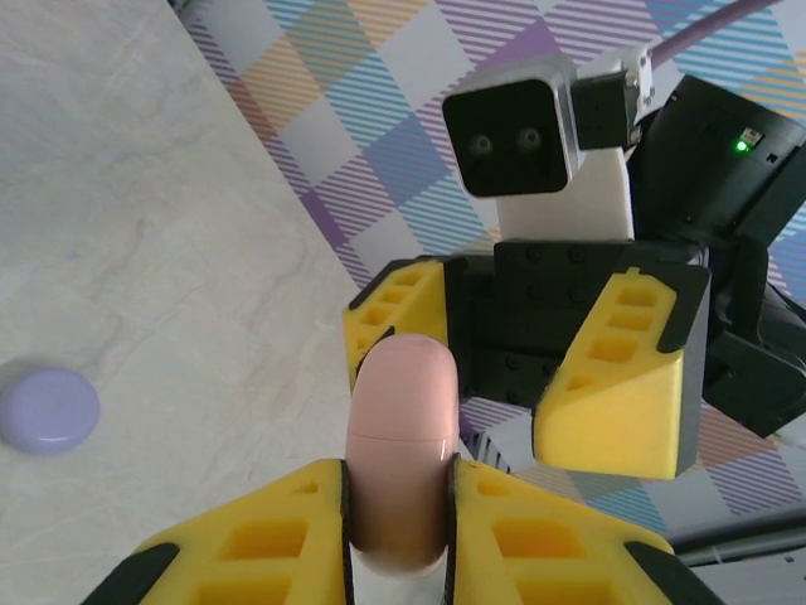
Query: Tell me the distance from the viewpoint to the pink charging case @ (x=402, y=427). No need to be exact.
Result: 3 in
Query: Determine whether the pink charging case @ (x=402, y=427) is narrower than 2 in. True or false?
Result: true
